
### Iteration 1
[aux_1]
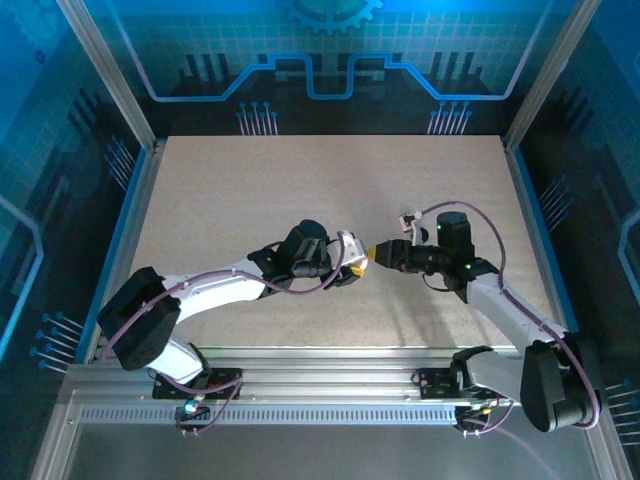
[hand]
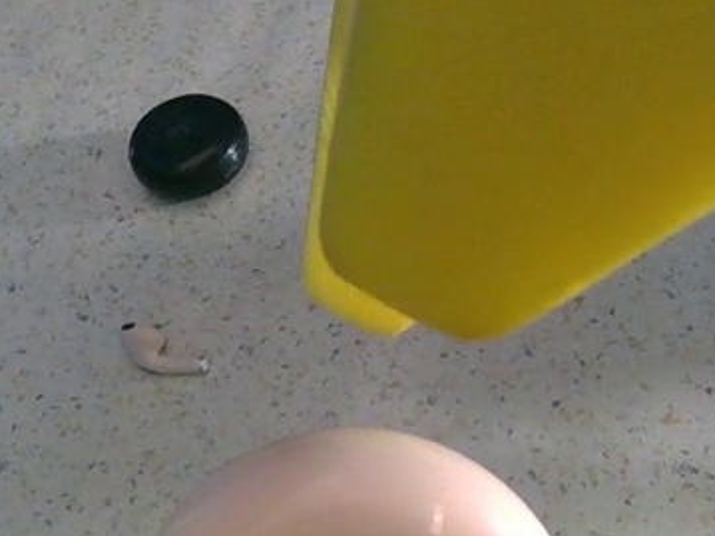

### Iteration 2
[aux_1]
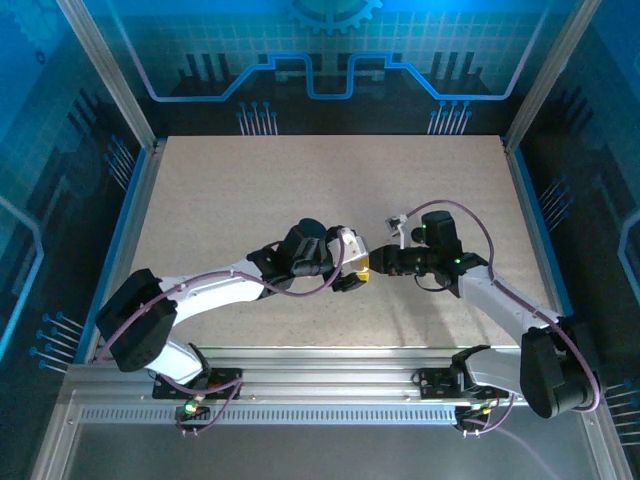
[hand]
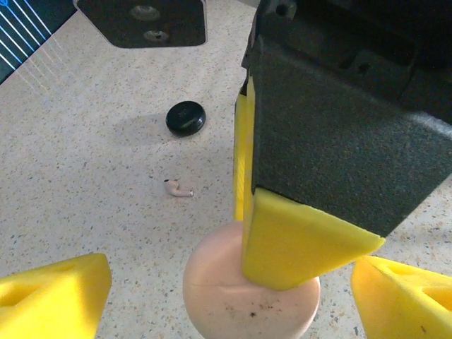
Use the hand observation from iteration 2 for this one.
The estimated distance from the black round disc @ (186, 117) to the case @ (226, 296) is 261 millimeters.
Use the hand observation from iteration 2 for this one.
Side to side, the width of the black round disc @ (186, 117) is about 48 millimeters.
